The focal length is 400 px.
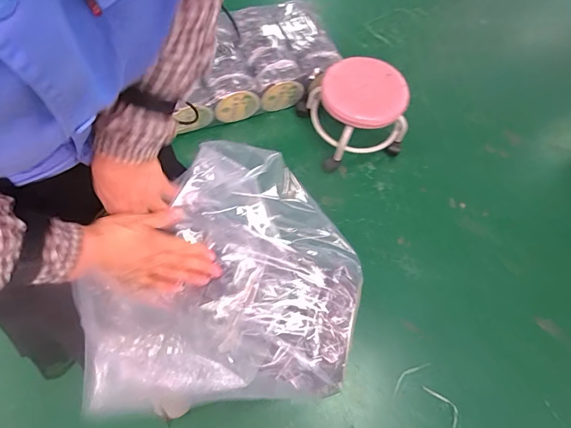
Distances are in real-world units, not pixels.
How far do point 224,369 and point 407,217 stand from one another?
3.157 ft

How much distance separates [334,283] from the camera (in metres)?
0.541

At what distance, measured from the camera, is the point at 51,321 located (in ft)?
2.019

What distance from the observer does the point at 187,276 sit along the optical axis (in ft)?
1.685

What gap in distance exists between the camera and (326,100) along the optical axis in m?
1.233

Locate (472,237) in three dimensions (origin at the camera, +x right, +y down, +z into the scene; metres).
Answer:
(0.590, 0.072, 1.272)

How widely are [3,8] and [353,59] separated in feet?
3.993

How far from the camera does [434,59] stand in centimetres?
158.6

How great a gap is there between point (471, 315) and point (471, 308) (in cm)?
2.0

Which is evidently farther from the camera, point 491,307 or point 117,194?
point 491,307

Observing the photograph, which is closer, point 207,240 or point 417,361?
point 207,240

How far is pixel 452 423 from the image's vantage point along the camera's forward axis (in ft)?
3.491

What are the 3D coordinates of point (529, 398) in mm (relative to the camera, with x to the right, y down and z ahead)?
(652, 494, 1102)

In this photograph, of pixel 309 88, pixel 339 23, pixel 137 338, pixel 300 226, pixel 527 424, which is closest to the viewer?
pixel 137 338

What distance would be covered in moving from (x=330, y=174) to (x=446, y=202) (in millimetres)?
391

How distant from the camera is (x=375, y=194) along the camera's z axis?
1342mm

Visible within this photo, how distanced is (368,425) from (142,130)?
0.982 m

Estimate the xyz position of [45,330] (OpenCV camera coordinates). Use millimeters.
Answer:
(-373, 181, 614)

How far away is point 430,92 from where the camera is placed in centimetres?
156.3

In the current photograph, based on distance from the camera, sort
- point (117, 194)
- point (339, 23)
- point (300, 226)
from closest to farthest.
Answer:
point (117, 194), point (300, 226), point (339, 23)

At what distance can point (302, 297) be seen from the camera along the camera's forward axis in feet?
1.709

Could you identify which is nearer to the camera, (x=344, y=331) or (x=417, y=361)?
(x=344, y=331)

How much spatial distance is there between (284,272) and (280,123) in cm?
100.3
